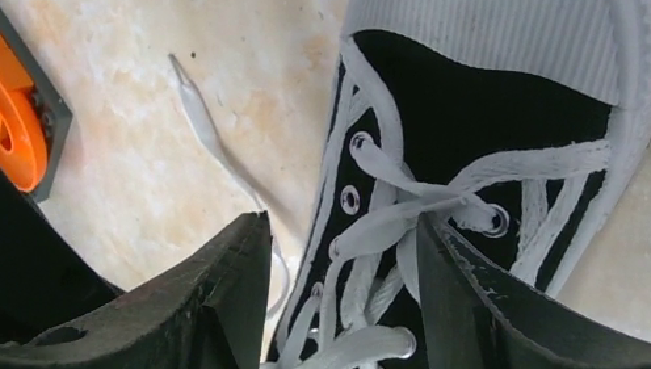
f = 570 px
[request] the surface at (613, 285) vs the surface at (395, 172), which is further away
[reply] The surface at (613, 285)
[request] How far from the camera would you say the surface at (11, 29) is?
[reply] 39.9 centimeters
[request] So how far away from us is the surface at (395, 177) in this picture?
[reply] 14.8 centimeters
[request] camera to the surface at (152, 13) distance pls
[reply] 28.5 centimeters
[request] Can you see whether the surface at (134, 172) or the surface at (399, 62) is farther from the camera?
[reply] The surface at (134, 172)
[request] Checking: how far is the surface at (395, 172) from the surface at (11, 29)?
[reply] 36.1 centimeters
